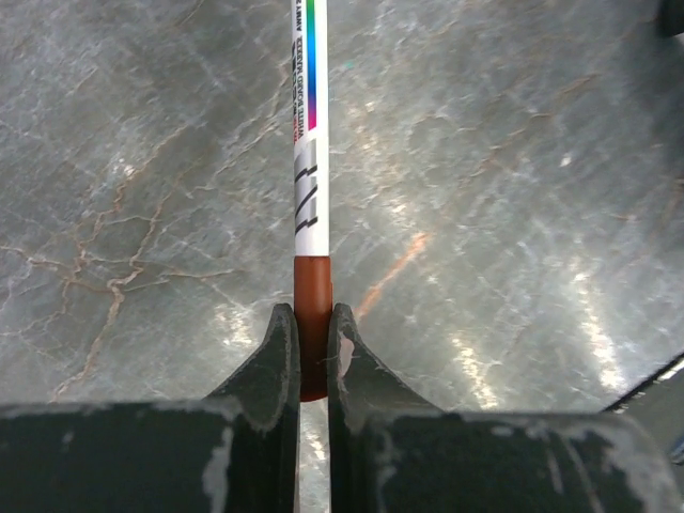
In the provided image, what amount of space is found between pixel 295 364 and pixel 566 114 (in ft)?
0.636

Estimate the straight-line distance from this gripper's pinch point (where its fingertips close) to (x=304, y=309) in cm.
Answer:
1.9

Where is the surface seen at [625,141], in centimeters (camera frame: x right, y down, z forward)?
(14.4, -5.8, 23.8)

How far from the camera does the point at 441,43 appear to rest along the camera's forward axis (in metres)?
0.193

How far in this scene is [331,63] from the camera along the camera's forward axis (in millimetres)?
180

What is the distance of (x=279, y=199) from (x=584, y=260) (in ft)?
0.553

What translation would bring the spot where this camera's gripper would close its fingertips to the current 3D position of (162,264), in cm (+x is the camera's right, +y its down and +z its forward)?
(-6.2, -1.6, 3.0)

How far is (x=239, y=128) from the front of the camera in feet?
0.575

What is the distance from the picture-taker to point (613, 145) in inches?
9.31

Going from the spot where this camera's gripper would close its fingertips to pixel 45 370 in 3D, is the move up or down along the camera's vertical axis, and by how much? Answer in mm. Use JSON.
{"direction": "down", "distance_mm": 25}

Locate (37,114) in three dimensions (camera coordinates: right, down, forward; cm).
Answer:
(-10.4, -4.8, 15.2)

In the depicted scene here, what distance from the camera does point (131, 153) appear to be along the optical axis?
165mm

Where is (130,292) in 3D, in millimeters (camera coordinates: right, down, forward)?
(-83, 14, 177)

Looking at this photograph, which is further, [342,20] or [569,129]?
[569,129]

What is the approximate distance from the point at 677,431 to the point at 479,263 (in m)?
0.211

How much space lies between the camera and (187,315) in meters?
0.187

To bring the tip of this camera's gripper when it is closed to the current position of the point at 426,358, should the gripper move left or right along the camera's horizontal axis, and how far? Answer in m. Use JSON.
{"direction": "right", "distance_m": 0.050}

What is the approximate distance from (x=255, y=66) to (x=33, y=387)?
0.151 meters

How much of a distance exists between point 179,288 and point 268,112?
0.255 ft

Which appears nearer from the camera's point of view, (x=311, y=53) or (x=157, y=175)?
(x=311, y=53)

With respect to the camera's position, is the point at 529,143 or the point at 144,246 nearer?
the point at 144,246

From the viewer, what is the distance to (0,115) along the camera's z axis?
149 mm

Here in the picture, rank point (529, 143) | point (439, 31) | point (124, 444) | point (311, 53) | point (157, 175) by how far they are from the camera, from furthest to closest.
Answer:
point (529, 143) > point (439, 31) > point (157, 175) > point (311, 53) > point (124, 444)

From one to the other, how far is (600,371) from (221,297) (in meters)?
0.227

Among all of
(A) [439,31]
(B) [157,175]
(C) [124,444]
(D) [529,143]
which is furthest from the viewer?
(D) [529,143]

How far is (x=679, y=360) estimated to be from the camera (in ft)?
0.986

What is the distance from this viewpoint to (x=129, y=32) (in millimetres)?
155
